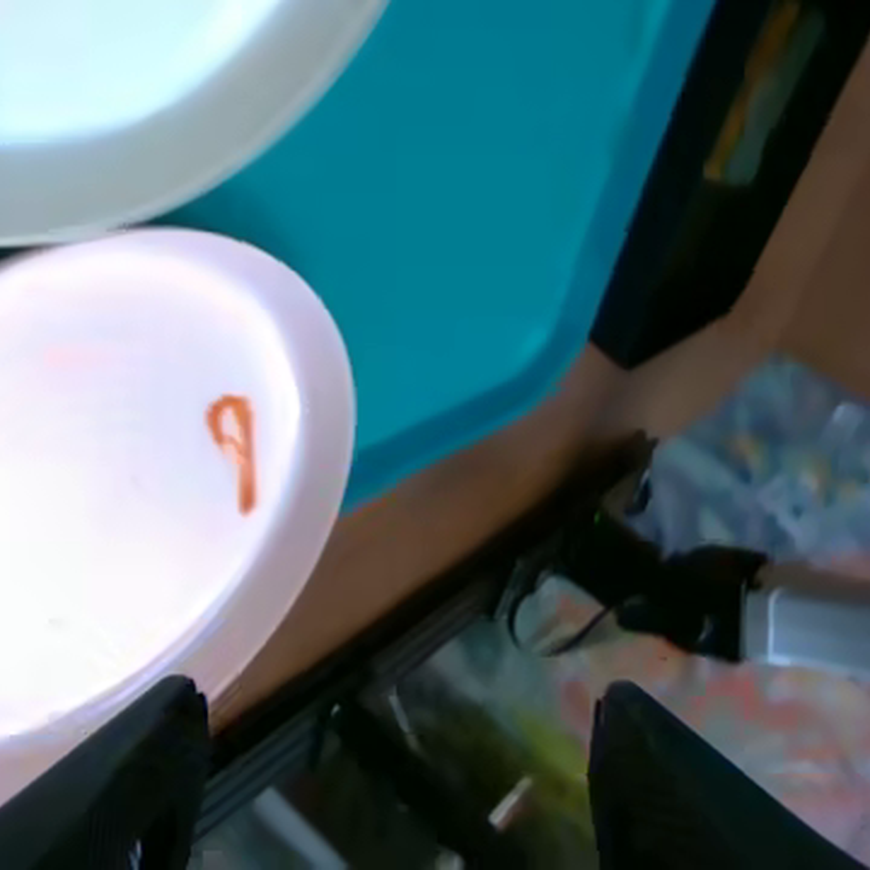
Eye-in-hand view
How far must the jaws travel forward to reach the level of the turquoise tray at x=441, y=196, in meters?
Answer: roughly 0.230 meters
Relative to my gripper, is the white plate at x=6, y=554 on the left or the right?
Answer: left
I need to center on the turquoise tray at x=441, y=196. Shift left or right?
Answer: right
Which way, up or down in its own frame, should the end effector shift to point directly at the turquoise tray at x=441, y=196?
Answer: up
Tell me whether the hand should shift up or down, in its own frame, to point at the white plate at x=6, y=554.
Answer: down
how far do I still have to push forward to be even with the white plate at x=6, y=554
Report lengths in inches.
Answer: roughly 4.2 inches
